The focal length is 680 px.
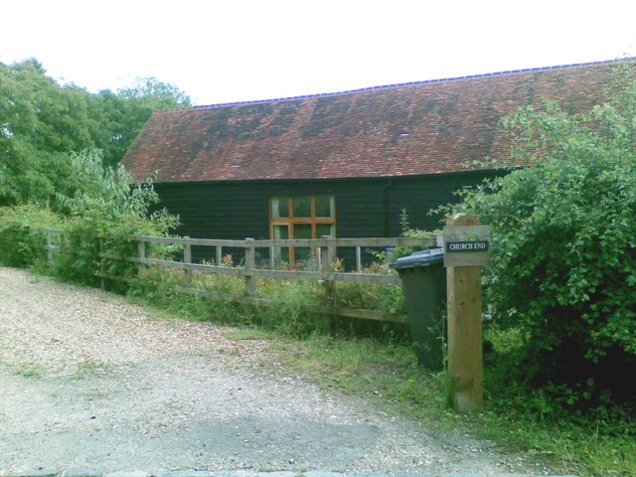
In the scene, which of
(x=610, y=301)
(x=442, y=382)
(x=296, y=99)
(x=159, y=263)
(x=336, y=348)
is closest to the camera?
(x=610, y=301)

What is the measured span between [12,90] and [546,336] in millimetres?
33142

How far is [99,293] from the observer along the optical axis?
13820mm

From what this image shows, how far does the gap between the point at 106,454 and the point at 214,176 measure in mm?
17156

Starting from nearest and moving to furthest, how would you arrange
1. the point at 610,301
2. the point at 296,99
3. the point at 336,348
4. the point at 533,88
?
1. the point at 610,301
2. the point at 336,348
3. the point at 533,88
4. the point at 296,99

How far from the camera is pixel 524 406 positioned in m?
5.63

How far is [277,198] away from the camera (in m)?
21.0

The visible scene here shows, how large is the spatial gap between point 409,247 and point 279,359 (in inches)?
79.2

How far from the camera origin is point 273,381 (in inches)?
267

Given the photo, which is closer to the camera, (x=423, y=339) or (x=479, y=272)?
(x=479, y=272)

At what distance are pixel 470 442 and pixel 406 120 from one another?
638 inches

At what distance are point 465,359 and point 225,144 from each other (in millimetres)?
18799

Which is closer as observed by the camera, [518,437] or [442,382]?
[518,437]

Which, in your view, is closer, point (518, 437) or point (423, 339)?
point (518, 437)

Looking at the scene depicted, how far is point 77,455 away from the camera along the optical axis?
494cm

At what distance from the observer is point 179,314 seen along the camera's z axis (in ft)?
35.6

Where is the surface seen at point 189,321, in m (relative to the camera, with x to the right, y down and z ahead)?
(-1.97, 1.27, 10.36)

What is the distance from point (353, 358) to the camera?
7438 millimetres

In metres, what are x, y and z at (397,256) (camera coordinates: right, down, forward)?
(0.95, 0.22, 8.12)

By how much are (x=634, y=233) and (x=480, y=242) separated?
3.89 feet

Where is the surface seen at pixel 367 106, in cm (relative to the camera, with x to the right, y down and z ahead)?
(161, -431, 2217)

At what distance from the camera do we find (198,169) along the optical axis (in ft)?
73.9

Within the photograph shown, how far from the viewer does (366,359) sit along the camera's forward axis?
24.4 feet
